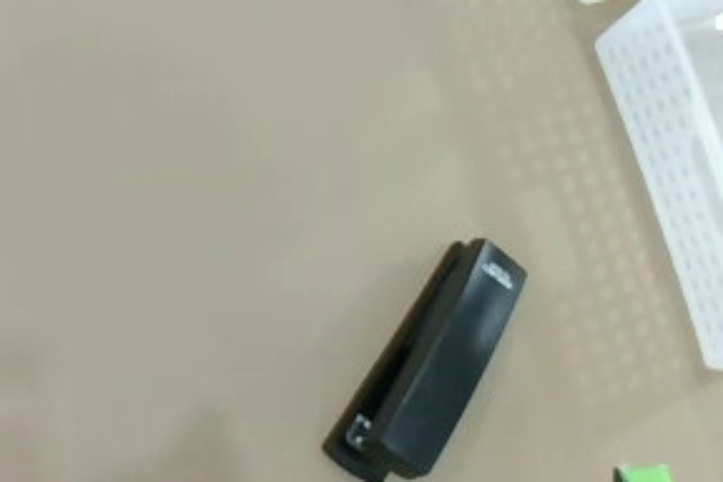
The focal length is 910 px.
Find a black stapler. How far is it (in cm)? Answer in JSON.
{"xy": [392, 430], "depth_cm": 36.5}
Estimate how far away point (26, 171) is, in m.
0.391
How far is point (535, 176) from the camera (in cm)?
45.5
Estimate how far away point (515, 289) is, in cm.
40.2
